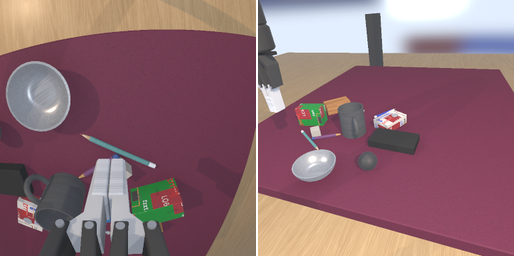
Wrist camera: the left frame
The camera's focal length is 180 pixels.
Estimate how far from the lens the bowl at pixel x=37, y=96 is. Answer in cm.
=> 23.7 centimeters.
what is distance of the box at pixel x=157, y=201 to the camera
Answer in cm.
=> 27.5 centimeters.
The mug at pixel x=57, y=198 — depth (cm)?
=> 24.5 centimeters.
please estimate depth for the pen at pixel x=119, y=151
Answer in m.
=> 0.277 meters.
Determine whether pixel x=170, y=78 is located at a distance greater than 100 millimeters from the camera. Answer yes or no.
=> Yes.
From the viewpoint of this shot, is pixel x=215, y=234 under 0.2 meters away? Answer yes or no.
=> No.
